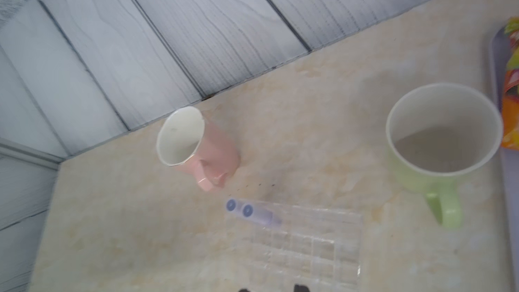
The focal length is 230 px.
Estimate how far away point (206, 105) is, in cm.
48.0
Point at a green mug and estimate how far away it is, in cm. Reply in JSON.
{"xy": [443, 122], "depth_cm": 24.7}
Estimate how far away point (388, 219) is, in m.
0.28
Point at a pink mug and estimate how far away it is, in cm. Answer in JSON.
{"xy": [216, 161], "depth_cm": 33.4}
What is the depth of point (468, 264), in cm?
24.1
